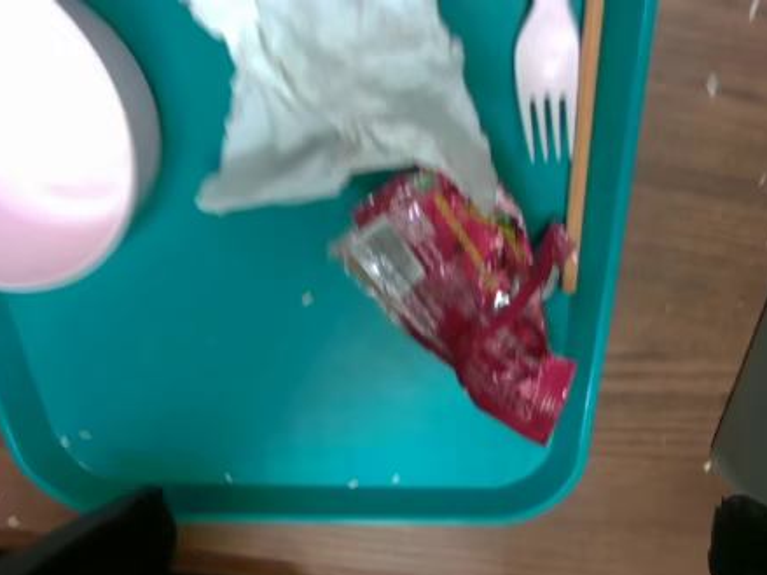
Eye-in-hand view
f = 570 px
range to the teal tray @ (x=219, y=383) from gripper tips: 22.6 cm
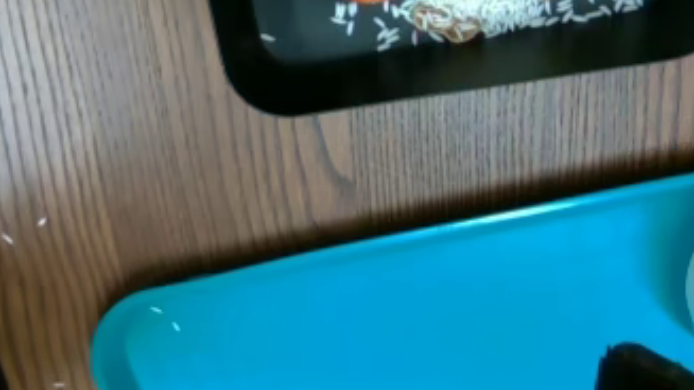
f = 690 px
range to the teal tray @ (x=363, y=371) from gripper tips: 27.8 cm
